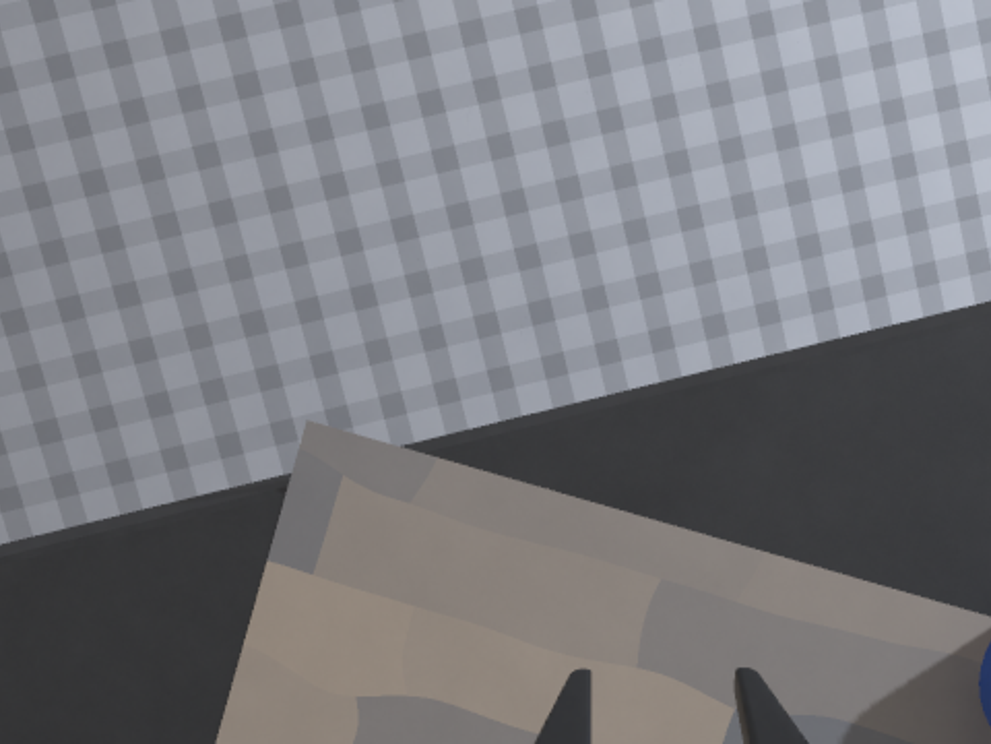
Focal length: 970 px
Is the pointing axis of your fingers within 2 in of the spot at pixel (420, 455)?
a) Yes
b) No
b
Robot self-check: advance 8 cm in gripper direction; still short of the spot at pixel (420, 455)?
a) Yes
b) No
a
